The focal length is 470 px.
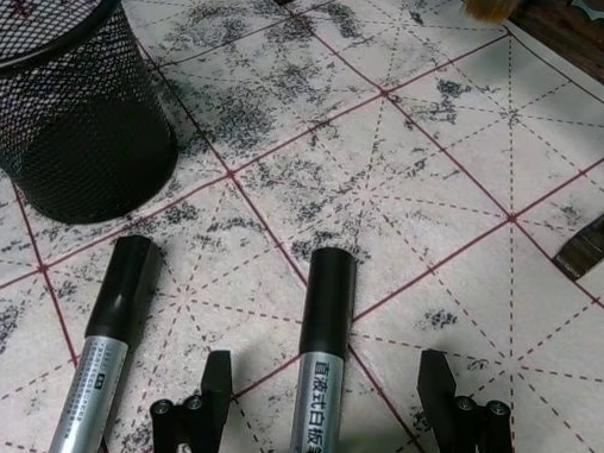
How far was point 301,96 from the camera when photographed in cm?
26.9

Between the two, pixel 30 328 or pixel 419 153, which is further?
pixel 419 153

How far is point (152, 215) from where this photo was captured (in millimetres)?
231

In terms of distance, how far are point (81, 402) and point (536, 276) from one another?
191 millimetres

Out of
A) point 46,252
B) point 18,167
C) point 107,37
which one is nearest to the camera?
point 107,37

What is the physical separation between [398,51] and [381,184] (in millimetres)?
104

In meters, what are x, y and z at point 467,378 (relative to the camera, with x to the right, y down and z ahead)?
(0.065, 0.060, 0.184)

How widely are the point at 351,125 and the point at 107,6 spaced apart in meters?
0.13

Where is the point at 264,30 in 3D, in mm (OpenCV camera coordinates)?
(-25, -129, 305)

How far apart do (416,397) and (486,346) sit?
36mm

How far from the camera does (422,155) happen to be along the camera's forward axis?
242mm

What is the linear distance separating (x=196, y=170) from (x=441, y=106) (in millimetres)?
139

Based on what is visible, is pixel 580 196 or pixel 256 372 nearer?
pixel 256 372

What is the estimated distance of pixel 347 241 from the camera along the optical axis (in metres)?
0.22

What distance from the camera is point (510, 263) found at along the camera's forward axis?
0.21 m

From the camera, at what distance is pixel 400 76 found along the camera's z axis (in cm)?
27.4

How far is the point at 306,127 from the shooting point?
0.838 feet

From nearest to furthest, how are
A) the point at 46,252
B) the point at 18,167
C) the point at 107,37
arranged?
the point at 107,37
the point at 18,167
the point at 46,252

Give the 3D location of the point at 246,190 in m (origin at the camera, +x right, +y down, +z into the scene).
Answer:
(-0.028, -0.018, 0.236)

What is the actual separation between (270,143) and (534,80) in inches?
6.21

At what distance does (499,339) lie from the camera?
191mm

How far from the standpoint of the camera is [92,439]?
0.17 m

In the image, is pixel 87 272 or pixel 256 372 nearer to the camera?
pixel 256 372
